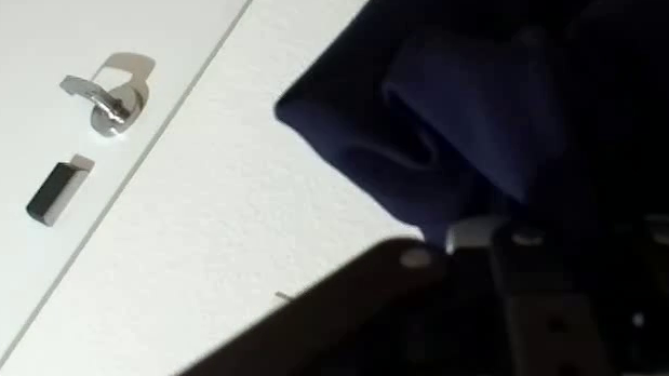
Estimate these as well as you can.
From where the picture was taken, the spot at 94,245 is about 117.7 cm away.
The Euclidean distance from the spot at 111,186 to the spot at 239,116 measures 21.8 cm.
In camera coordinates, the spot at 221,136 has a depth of 117.5 cm.
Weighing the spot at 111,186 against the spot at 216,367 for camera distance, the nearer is the spot at 216,367.
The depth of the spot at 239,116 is 118.1 cm.
